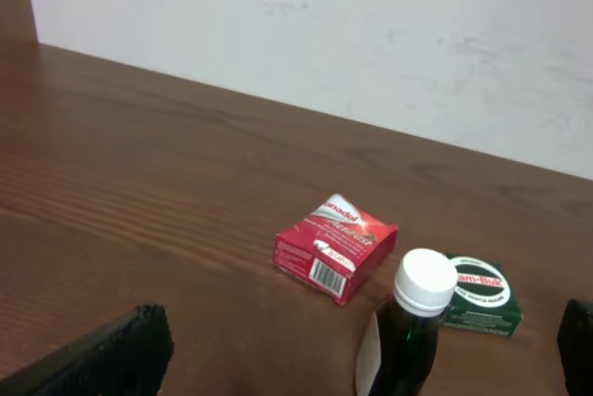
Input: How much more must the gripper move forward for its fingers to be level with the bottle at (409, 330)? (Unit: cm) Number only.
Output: 8.2
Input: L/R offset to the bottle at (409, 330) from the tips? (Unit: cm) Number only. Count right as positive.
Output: 2.8
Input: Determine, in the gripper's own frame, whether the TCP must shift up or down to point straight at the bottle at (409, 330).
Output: down
